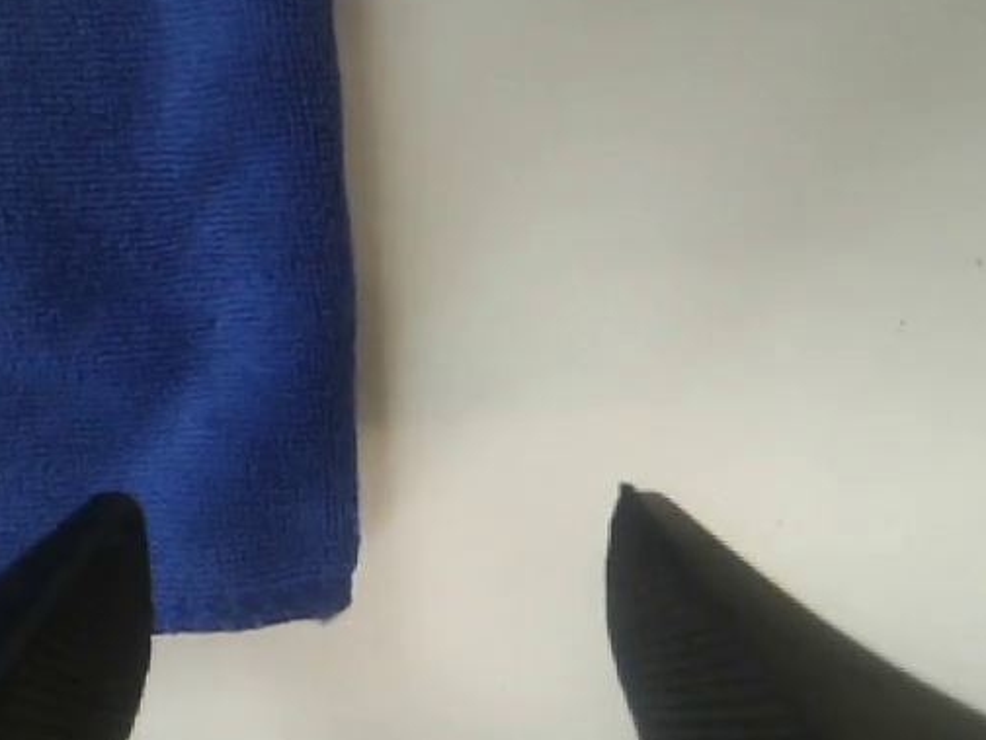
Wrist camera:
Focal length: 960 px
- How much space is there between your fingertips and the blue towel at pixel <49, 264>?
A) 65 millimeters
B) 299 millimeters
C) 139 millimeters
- A
